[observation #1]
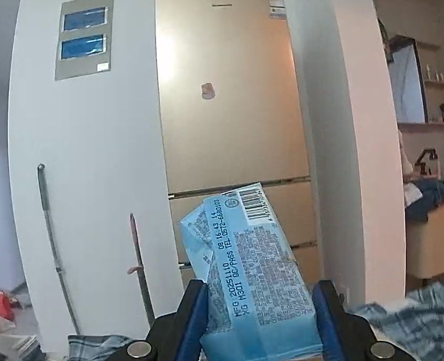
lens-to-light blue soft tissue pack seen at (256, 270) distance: 0.1 metres.
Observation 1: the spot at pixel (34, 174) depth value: 1.5 metres.
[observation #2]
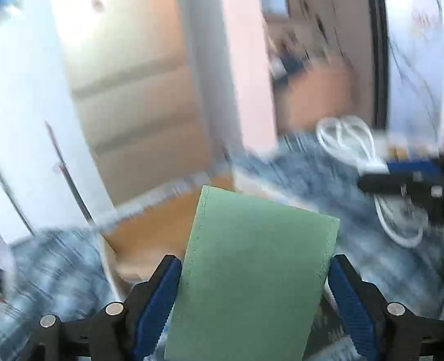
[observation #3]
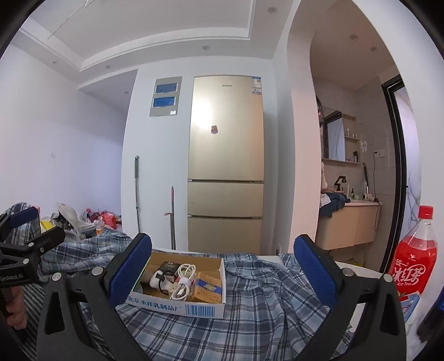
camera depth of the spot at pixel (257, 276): 0.4 metres.
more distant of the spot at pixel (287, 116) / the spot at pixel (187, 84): The spot at pixel (187, 84).
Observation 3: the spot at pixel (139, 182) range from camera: 1.7 metres.
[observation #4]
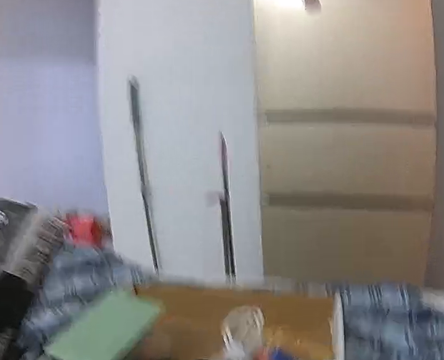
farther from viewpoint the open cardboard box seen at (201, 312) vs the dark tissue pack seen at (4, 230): The open cardboard box.
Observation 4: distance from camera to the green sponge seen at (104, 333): 0.3 metres.
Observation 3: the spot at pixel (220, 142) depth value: 1.1 metres.
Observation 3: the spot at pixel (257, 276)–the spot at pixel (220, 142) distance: 0.9 metres.
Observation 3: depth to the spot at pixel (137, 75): 1.7 metres.
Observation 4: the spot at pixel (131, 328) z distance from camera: 0.3 metres.
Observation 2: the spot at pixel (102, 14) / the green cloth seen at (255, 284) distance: 1.1 metres.
